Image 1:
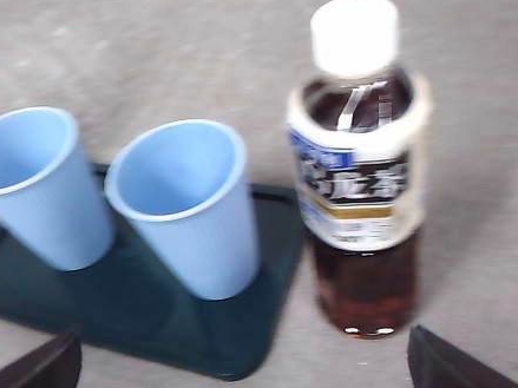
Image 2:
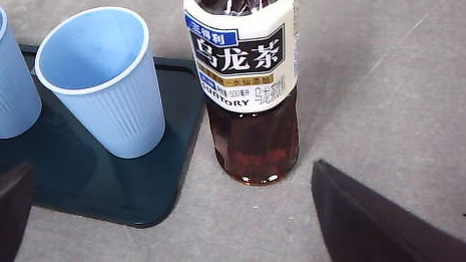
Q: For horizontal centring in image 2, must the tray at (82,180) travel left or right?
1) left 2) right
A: 2
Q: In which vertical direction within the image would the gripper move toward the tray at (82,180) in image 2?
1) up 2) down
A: 2
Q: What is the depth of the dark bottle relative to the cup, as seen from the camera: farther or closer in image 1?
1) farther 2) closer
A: 2
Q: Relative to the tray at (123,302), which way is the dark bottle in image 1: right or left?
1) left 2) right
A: 2
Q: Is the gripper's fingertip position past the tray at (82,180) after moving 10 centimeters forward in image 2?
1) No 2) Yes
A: 1
